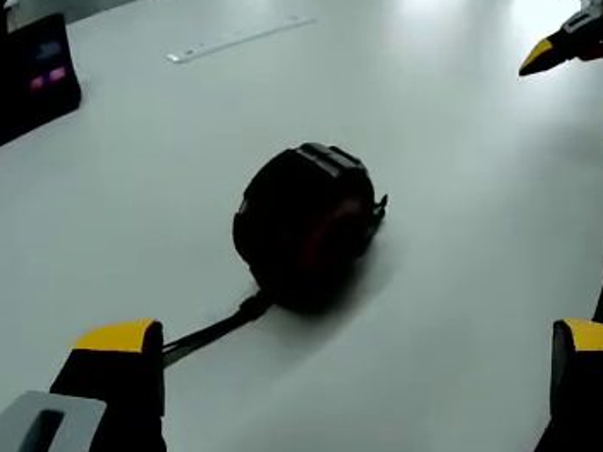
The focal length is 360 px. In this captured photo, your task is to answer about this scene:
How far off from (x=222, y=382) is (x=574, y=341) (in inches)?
7.22

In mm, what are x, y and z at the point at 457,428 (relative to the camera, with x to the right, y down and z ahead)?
(80, 120, 171)

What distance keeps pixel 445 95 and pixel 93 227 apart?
426 mm

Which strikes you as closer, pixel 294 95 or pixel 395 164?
pixel 395 164

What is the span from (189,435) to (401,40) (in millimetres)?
627

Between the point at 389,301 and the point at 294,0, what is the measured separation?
0.796m

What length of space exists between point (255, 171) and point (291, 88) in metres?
0.164

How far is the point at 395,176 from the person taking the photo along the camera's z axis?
12.30 inches

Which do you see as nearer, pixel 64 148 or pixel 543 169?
pixel 543 169

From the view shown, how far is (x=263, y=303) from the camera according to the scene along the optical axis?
0.743ft

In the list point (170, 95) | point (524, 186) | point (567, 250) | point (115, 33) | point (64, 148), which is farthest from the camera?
point (115, 33)

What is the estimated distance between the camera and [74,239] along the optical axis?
0.276 m

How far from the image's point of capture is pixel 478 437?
0.540ft

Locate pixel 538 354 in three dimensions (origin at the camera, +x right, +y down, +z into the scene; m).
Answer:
(0.145, 0.092, 0.189)

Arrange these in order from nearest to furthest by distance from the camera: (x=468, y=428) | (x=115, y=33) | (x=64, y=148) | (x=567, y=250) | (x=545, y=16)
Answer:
1. (x=468, y=428)
2. (x=567, y=250)
3. (x=64, y=148)
4. (x=115, y=33)
5. (x=545, y=16)

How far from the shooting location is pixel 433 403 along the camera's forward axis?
184 mm

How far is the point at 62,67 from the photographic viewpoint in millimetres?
392

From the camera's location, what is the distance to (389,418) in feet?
0.597

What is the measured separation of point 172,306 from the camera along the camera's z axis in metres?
0.236

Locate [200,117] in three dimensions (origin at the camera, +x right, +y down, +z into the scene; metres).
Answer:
(-0.119, -0.118, 0.393)

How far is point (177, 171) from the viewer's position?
330mm

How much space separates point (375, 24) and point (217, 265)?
58.9 cm

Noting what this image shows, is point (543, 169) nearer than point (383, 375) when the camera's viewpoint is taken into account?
No
